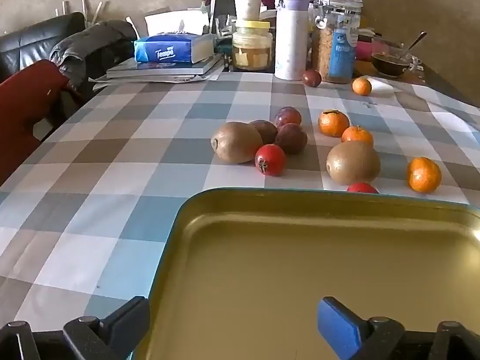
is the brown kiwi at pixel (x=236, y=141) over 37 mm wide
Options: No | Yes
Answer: Yes
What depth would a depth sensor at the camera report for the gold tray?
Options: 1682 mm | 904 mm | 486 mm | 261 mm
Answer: 261 mm
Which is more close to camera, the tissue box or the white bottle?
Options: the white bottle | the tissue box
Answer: the white bottle
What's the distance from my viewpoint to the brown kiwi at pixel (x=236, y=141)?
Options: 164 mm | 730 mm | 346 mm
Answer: 346 mm
